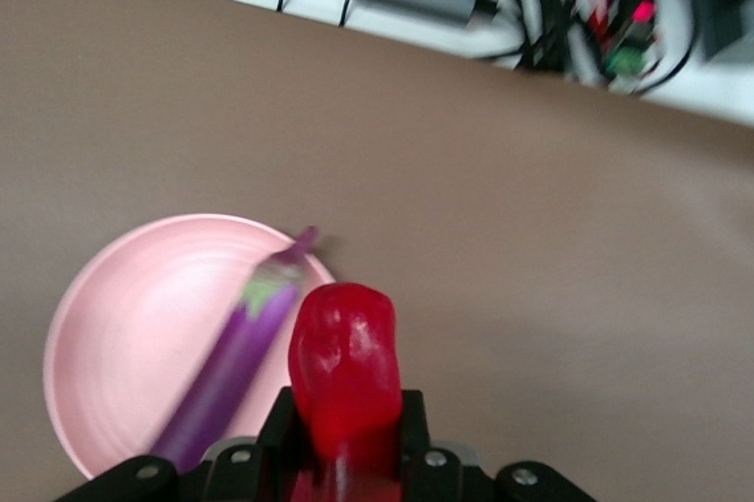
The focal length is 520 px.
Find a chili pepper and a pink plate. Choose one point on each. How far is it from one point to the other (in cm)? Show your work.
Chili pepper: pixel (344, 367), depth ~ 13.0 cm
Pink plate: pixel (141, 316), depth ~ 35.2 cm
Gap across the image ~ 15.7 cm
Depth gap = 35.2 - 13.0 = 22.2 cm
Total distance = sqrt(gap across the image**2 + depth gap**2) = sqrt(15.7**2 + 22.2**2) = 27.2 cm
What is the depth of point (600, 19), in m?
0.413
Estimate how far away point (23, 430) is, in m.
0.343
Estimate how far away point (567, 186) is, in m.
0.399
